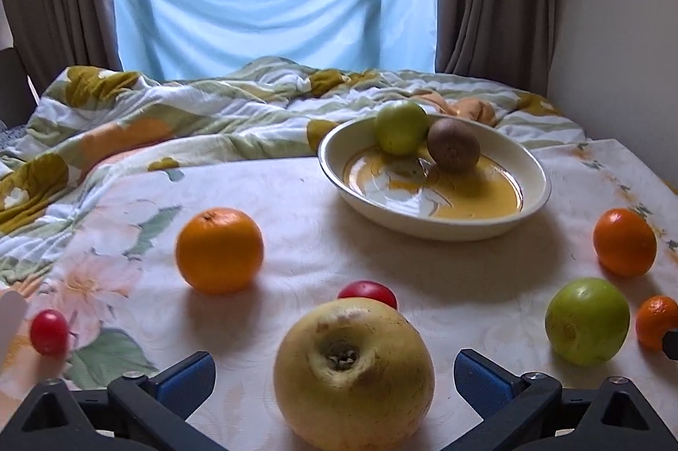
I'd like to know the width of the large yellow pear-like fruit located at x=353, y=373.
(a) 16.1 centimeters (b) 6.6 centimeters (c) 10.3 centimeters (d) 4.2 centimeters
b

Need to know the nearer one: the green apple located at x=589, y=313 or the cream bowl located at x=350, y=138.
(a) the green apple (b) the cream bowl
a

Is it the large yellow pear-like fruit located at x=353, y=373 or the kiwi located at x=452, y=145 that's closer to the camera?
(a) the large yellow pear-like fruit (b) the kiwi
a

